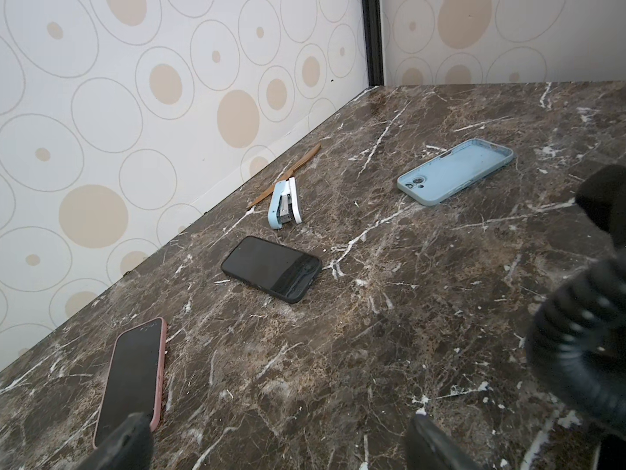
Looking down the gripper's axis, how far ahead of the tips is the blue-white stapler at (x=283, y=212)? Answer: About 39.4 cm.
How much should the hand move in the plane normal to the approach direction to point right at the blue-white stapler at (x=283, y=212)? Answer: Go 1.4 cm right and 5.9 cm down.
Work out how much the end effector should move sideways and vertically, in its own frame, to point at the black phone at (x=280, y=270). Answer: The gripper should go 0.7 cm right and 10.4 cm down.
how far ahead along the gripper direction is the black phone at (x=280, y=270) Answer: Looks like 29.5 cm.
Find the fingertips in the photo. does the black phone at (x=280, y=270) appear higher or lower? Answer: In the photo, the black phone at (x=280, y=270) appears higher than the fingertips.
